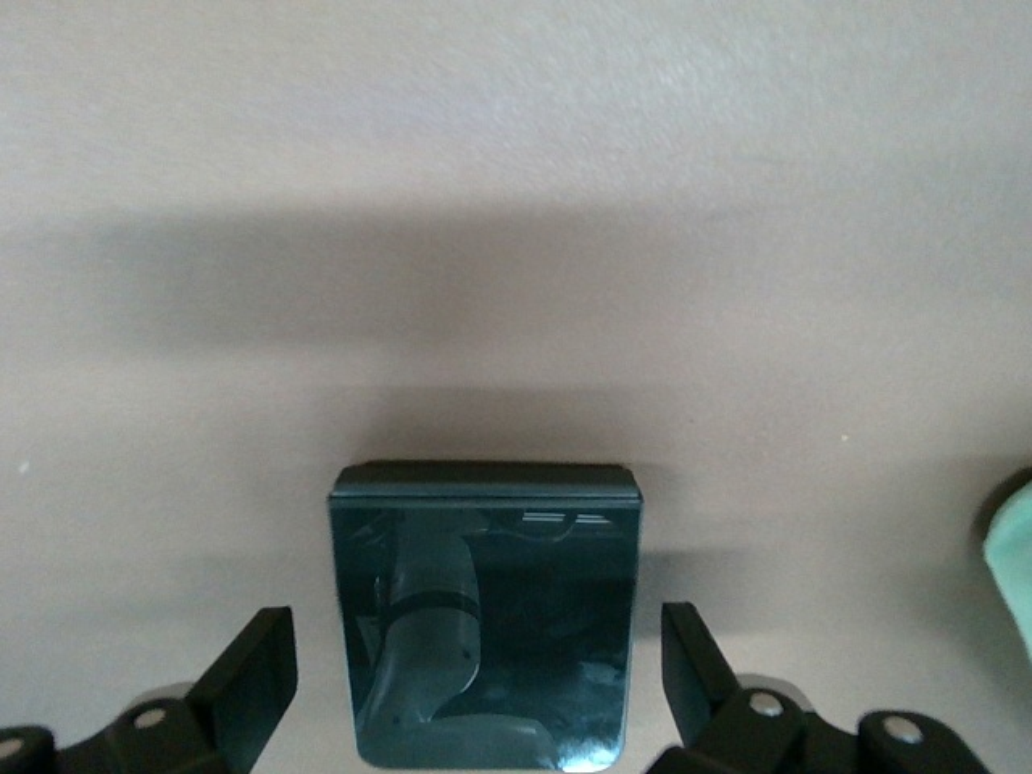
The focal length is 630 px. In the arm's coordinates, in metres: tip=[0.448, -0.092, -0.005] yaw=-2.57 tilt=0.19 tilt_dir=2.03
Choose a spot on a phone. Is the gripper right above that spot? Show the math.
Phone: pixel (481, 613)
Where the gripper would land: (478, 616)
Error right in the image ≈ 0.003 m
Error up in the image ≈ 0.011 m
Image right, in the arm's axes = (cos(yaw), sin(yaw)) = (cos(-2.57), sin(-2.57)) = (-0.841, -0.541)
Image up, in the arm's axes = (-sin(yaw), cos(yaw)) = (0.541, -0.841)
Move = error right × image right + error up × image up = 0.003 × (-0.841, -0.541) + 0.011 × (0.541, -0.841) = (0.003, -0.011) m
Target = tip + move = (0.448, -0.092) + (0.003, -0.011) = (0.451, -0.103) m
Distance to move = √(0.003² + (-0.011)²) = 0.011 m
Lined up (within 0.02 m)? 0.011 < 0.02, so yes
